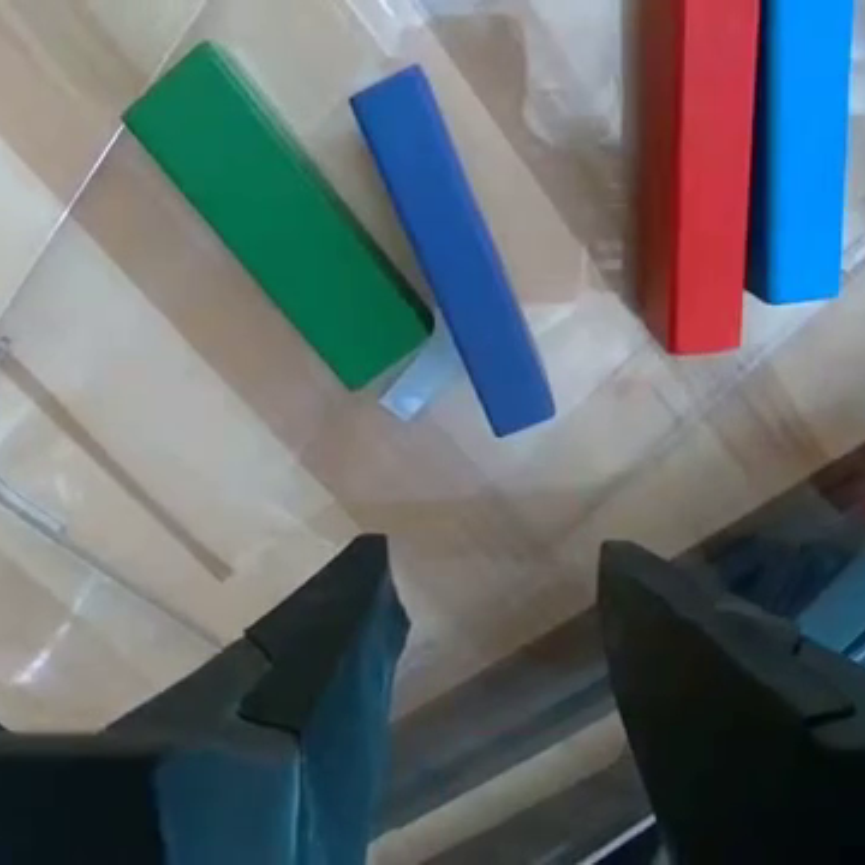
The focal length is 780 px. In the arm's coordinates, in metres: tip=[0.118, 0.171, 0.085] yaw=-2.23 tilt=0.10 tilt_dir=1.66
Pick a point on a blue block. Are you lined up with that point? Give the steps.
Blue block: pixel (397, 111)
Where the gripper would land: (501, 394)
Offset right in the image ≈ -0.021 m
Offset up in the image ≈ 0.057 m
Image right, in the arm's axes = (cos(yaw), sin(yaw)) = (cos(-2.23), sin(-2.23)) = (-0.612, -0.790)
Image up, in the arm's axes = (-sin(yaw), cos(yaw)) = (0.790, -0.612)
Move = offset right × image right + offset up × image up = -0.021 × (-0.612, -0.790) + 0.057 × (0.790, -0.612) = (0.058, -0.018) m
Target = tip + move = (0.118, 0.171) + (0.058, -0.018) = (0.176, 0.153) m
Length of the move = √(0.058² + (-0.018)²) = 0.061 m
Lined up (within 0.02 m)? 0.061 ≥ 0.02, so no
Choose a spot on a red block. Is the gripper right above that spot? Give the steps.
Red block: pixel (673, 37)
Where the gripper would land: (501, 394)
Offset right in the image ≈ 0.028 m
Offset up in the image ≈ 0.070 m
Image right, in the arm's axes = (cos(yaw), sin(yaw)) = (cos(-2.23), sin(-2.23)) = (-0.612, -0.790)
Image up, in the arm's axes = (-sin(yaw), cos(yaw)) = (0.790, -0.612)
Move = offset right × image right + offset up × image up = 0.028 × (-0.612, -0.790) + 0.070 × (0.790, -0.612) = (0.038, -0.065) m
Target = tip + move = (0.118, 0.171) + (0.038, -0.065) = (0.156, 0.106) m
Length of the move = √(0.038² + (-0.065)²) = 0.075 m
Lined up (within 0.02 m)? 0.075 ≥ 0.02, so no
